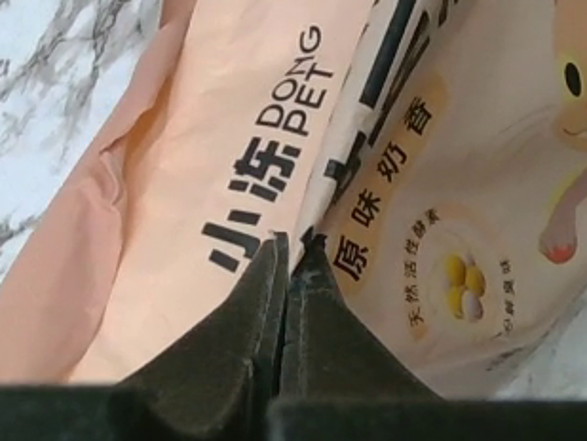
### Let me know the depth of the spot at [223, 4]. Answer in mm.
211 millimeters.

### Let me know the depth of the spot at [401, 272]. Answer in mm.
167 millimeters.

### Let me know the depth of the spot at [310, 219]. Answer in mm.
137 millimeters.

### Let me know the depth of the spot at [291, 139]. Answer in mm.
171 millimeters.

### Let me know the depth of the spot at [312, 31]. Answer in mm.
183 millimeters.

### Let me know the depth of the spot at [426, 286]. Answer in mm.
173 millimeters.

